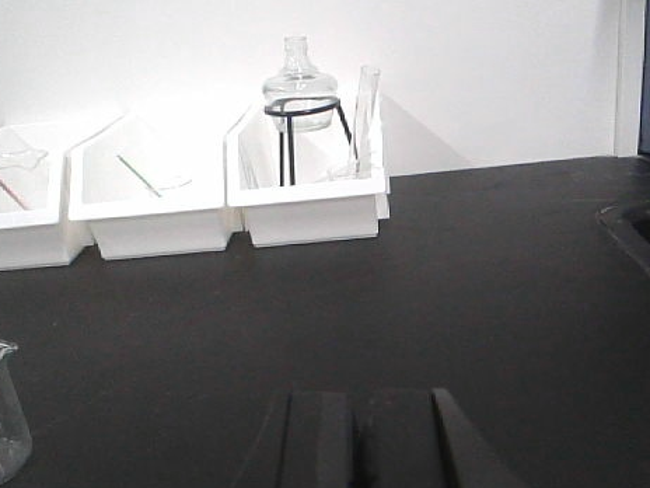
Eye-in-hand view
Q1. Which is the closer of the two, the spot at (345, 213) or the spot at (580, 111)? Tell me briefly.
A1. The spot at (345, 213) is closer.

Q2. The spot at (261, 391) — depth? No need to be exact. Tell me briefly.
A2. Approximately 46 cm.

Q3. Depth to the spot at (100, 415), please. No need to be exact. Tell me briefly.
A3. Roughly 46 cm.

Q4. Calculate the distance from the spot at (98, 46) to the spot at (580, 111). No need to be exact. Tell me briefly.
A4. Looks like 58 cm.

Q5. quick check: the spot at (272, 30) or the spot at (31, 264) closer to cam? Tell me briefly.
A5. Going with the spot at (31, 264).

Q6. What's the range from the camera to the spot at (98, 46)? No need to be exact. Tell me briefly.
A6. Roughly 84 cm.

